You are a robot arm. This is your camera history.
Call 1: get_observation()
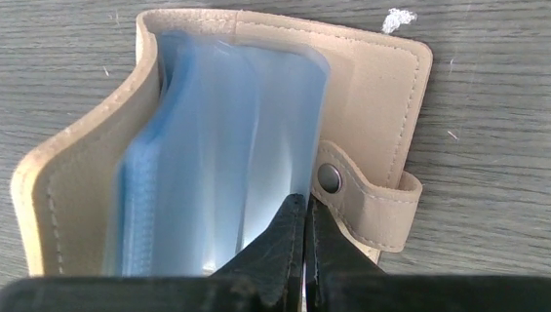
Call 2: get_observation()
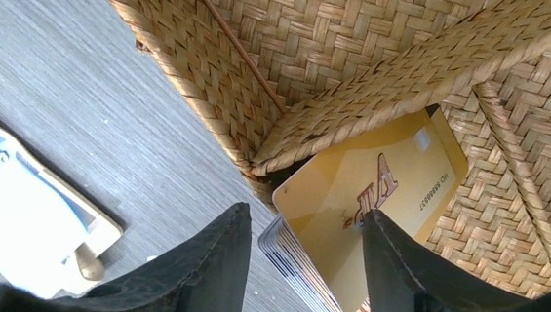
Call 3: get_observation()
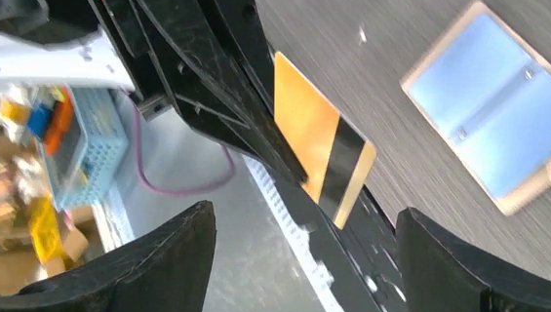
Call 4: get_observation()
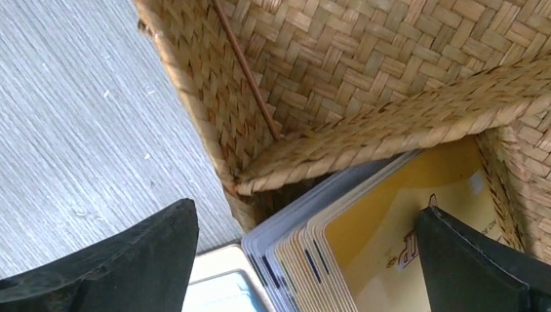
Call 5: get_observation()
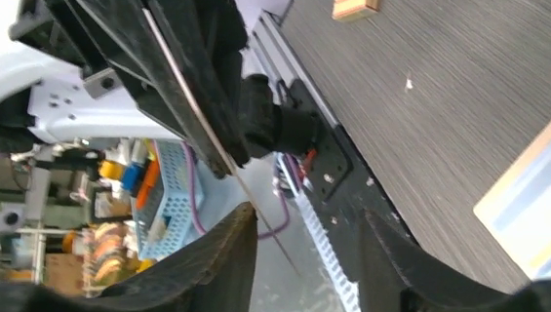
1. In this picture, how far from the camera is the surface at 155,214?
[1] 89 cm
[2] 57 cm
1
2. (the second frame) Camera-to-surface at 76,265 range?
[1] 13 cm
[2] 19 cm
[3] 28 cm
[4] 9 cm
3
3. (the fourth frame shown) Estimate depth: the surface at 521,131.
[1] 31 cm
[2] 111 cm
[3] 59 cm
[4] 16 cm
4
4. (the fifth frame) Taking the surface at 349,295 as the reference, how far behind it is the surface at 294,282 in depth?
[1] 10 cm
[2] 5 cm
1
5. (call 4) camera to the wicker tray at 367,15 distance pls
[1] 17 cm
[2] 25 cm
1
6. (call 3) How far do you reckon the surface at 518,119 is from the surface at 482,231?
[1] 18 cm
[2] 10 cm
2
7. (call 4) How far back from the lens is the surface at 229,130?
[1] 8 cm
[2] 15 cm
2
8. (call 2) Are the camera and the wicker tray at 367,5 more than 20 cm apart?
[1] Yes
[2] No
2
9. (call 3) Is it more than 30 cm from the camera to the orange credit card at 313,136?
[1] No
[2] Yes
1
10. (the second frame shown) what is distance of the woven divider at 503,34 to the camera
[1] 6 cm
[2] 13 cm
2
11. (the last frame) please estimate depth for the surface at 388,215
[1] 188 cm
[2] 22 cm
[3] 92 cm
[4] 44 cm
4
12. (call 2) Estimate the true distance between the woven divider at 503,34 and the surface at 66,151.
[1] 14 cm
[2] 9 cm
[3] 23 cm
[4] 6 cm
3
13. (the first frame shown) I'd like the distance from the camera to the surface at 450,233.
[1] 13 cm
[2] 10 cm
1
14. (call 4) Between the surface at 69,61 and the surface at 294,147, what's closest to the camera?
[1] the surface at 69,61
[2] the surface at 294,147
2
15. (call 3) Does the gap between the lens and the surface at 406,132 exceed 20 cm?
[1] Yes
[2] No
1
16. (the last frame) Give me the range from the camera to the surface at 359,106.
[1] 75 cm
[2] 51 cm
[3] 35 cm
2
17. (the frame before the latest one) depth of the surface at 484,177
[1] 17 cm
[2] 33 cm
1
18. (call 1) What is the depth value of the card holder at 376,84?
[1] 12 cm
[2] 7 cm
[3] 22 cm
1
